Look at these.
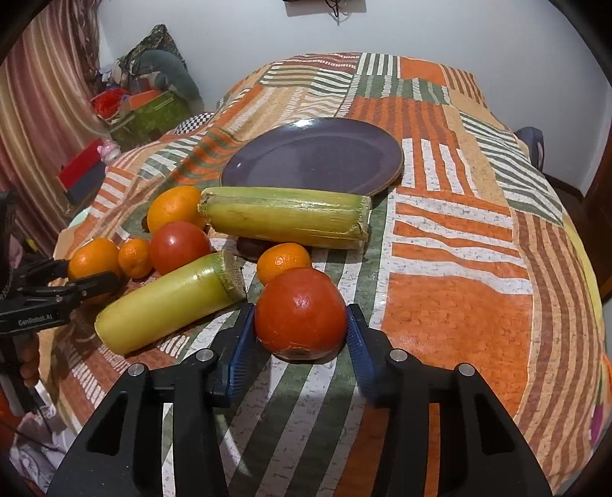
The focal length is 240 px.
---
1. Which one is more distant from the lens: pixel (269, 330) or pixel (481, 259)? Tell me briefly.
My answer is pixel (481, 259).
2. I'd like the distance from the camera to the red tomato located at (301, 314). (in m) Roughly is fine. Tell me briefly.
Depth: 0.10 m.
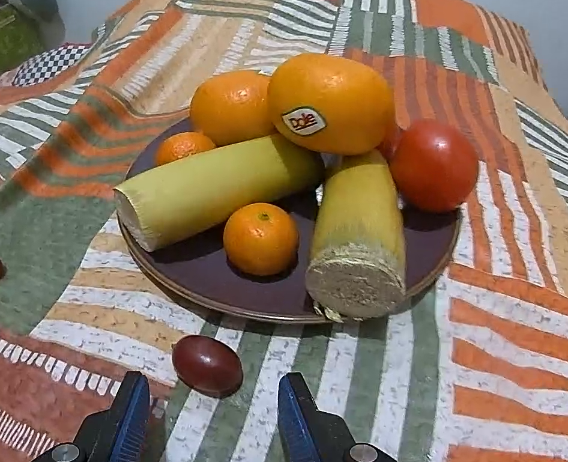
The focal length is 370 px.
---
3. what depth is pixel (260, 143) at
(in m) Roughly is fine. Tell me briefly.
Estimated at 0.19 m.
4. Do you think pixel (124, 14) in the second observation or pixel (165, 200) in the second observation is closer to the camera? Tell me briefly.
Pixel (165, 200) in the second observation, I think.
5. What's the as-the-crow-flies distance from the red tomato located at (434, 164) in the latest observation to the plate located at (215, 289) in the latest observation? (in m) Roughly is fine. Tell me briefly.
That's roughly 0.12 m.
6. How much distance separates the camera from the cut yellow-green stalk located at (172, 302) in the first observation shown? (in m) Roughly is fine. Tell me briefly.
It's roughly 0.12 m from the lens.
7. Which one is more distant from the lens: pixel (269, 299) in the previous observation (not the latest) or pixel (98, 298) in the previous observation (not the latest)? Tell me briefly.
Pixel (98, 298) in the previous observation (not the latest) is more distant.
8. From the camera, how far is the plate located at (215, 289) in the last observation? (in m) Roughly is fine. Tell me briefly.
The plate located at (215, 289) in the last observation sits about 0.15 m away.
